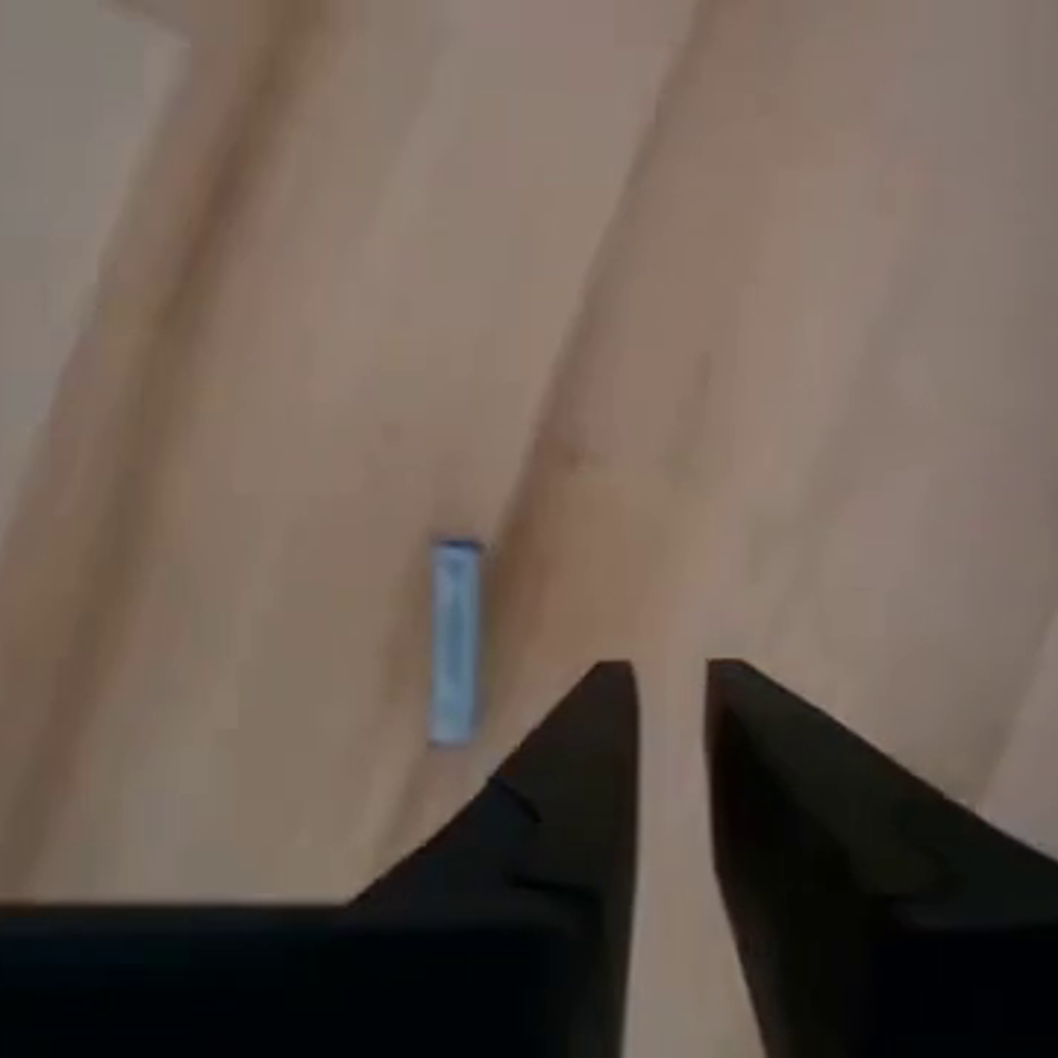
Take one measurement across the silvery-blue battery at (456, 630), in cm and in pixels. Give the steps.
True span ≈ 4.4 cm
Opposite edges: (456, 539), (456, 745)
Span in the image = 745 - 539 = 206 px
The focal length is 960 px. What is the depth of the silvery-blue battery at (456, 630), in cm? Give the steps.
Distance = focal length · true span / span in the image = 960 · 4.4 / 206 = 20.5 cm
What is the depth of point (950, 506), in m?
0.23
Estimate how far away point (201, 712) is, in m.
0.20
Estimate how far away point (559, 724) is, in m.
0.09
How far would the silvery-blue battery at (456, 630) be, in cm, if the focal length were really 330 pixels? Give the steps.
Distance = focal length · true span / span in the image = 330 · 4.4 / 206 = 7.0 cm
